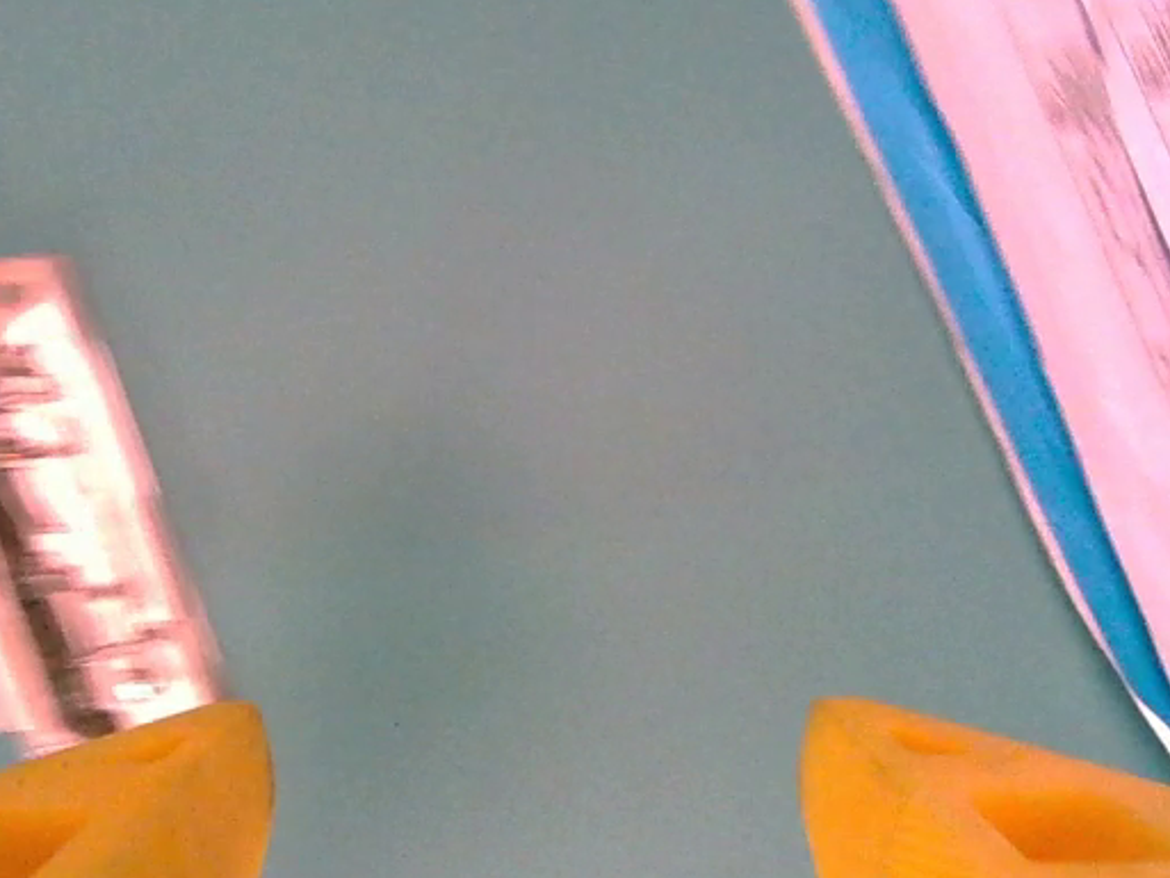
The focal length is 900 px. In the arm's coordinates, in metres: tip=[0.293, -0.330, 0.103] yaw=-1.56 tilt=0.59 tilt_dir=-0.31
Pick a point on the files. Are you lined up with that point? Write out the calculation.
Files: at (1066, 140)
Spot straight below the gripper: (446, 635)
Offset right in the picture ≈ 0.143 m
Offset up in the picture ≈ 0.106 m
Picture right, in the arm's axes = (cos(yaw), sin(yaw)) = (cos(-1.56), sin(-1.56)) = (0.011, -1.000)
Picture up, in the arm's axes = (-sin(yaw), cos(yaw)) = (1.000, 0.011)
Move = offset right × picture right + offset up × picture up = 0.143 × (0.011, -1.000) + 0.106 × (1.000, 0.011) = (0.108, -0.142) m
New position = tip + move = (0.293, -0.330) + (0.108, -0.142) = (0.401, -0.472) m
Distance to move = √(0.108² + (-0.142)²) = 0.178 m
Lined up (within 0.02 m)? 0.178 ≥ 0.02, so no
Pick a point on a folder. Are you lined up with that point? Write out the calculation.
Folder: at (1070, 185)
Spot straight below the gripper: (446, 635)
Offset right in the picture ≈ 0.144 m
Offset up in the picture ≈ 0.096 m
Picture right, in the arm's axes = (cos(yaw), sin(yaw)) = (cos(-1.56), sin(-1.56)) = (0.011, -1.000)
Picture up, in the arm's axes = (-sin(yaw), cos(yaw)) = (1.000, 0.011)
Move = offset right × picture right + offset up × picture up = 0.144 × (0.011, -1.000) + 0.096 × (1.000, 0.011) = (0.098, -0.143) m
New position = tip + move = (0.293, -0.330) + (0.098, -0.143) = (0.391, -0.473) m
Distance to move = √(0.098² + (-0.143)²) = 0.173 m
Lined up (within 0.02 m)? 0.173 ≥ 0.02, so no
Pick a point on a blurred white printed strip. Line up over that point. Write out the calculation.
Blurred white printed strip: at (42, 527)
Spot straight below the gripper: (446, 635)
Offset right in the picture ≈ -0.075 m
Offset up in the picture ≈ 0.022 m
Picture right, in the arm's axes = (cos(yaw), sin(yaw)) = (cos(-1.56), sin(-1.56)) = (0.011, -1.000)
Picture up, in the arm's axes = (-sin(yaw), cos(yaw)) = (1.000, 0.011)
Move = offset right × picture right + offset up × picture up = -0.075 × (0.011, -1.000) + 0.022 × (1.000, 0.011) = (0.021, 0.075) m
New position = tip + move = (0.293, -0.330) + (0.021, 0.075) = (0.314, -0.255) m
Distance to move = √(0.021² + 0.075²) = 0.078 m
Lined up before moving (within 0.02 m)? 0.078 ≥ 0.02, so no
